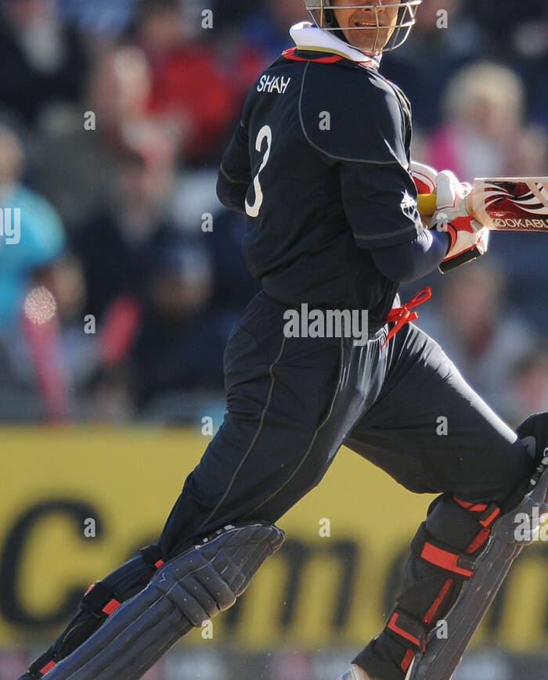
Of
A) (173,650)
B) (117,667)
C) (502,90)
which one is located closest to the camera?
(117,667)

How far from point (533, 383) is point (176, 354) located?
199 centimetres

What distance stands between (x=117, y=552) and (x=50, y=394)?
127 cm

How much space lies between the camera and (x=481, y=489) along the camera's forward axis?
5.16 meters

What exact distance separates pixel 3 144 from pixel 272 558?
3164 mm

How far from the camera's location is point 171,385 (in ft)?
30.0

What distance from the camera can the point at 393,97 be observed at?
4614 mm

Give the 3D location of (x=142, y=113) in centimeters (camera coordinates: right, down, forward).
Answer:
(-81, -140, 1015)

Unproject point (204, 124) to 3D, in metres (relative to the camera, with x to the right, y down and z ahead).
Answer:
(-0.43, -1.34, 10.22)

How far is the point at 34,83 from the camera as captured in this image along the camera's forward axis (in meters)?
10.4

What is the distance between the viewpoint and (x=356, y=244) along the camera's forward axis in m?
4.61

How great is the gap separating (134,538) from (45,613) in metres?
0.57

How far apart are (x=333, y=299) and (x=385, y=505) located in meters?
3.76

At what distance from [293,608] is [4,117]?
12.8 feet

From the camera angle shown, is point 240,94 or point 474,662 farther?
point 240,94

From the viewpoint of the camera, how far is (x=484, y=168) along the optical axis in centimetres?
970

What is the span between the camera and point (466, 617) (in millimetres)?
5195

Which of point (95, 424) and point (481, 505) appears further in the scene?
point (95, 424)

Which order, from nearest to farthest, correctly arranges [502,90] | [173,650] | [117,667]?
[117,667]
[173,650]
[502,90]

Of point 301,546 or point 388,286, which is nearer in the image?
point 388,286

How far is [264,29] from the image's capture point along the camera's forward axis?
1039 cm

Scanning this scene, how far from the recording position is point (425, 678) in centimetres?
522

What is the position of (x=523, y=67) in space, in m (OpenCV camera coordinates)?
(1.57, -1.72, 10.30)
